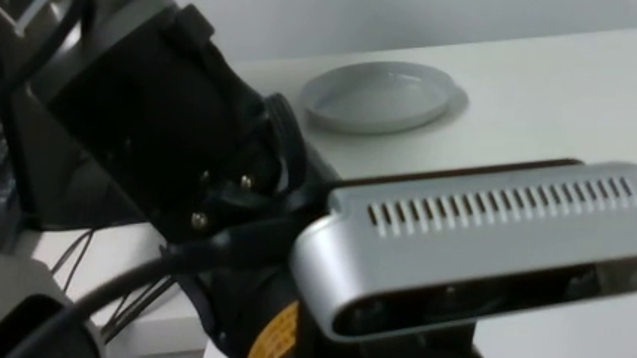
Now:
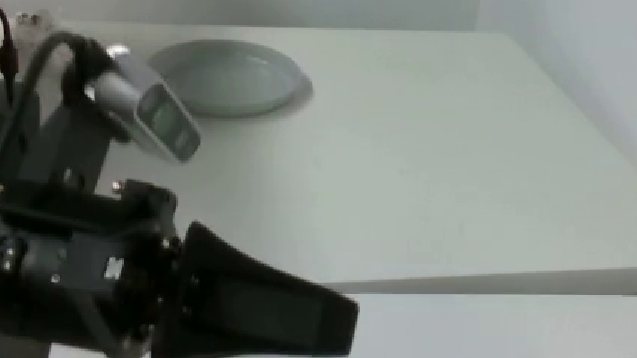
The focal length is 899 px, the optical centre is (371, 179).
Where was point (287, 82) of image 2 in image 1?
[440, 94]
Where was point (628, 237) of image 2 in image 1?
out of view
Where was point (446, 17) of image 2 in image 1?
[612, 21]
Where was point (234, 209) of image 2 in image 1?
hidden
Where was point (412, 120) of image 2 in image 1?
[575, 119]
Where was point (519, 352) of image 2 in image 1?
out of view
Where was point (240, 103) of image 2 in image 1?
[393, 119]
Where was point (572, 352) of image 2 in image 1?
out of view
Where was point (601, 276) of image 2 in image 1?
out of view
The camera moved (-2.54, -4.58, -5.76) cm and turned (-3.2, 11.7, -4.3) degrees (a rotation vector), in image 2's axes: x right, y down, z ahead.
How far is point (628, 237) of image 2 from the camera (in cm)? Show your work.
In image 1: out of view, so can't triangulate
Estimated depth ≈ 96.2 cm
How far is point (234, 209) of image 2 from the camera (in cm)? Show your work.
In image 1: hidden, so can't triangulate
Estimated depth ≈ 93.8 cm
